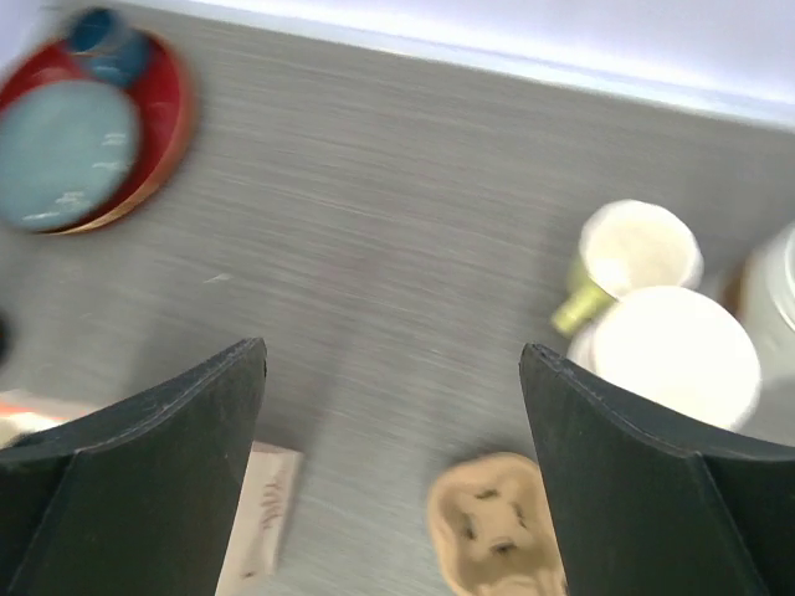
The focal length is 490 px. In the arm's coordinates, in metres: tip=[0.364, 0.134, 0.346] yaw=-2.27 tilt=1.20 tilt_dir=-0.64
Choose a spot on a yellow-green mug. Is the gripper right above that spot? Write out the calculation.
Yellow-green mug: pixel (636, 245)
Spot straight below the gripper: (444, 427)
Error right in the picture: about 0.168 m
Error up in the picture: about 0.141 m
Picture right, in the arm's axes = (cos(yaw), sin(yaw)) = (cos(-2.27), sin(-2.27)) = (-0.644, -0.765)
Picture up, in the arm's axes = (-sin(yaw), cos(yaw)) = (0.765, -0.644)
Move = error right * picture right + error up * picture up = 0.168 * (-0.644, -0.765) + 0.141 * (0.765, -0.644) = (0.000, -0.219) m
Target = tip + move = (0.364, 0.134) + (0.000, -0.219) = (0.364, -0.085) m
Distance to move = sqrt(0.000^2 + (-0.219)^2) = 0.219 m
Lined up (within 0.02 m)? 0.219 >= 0.02, so no
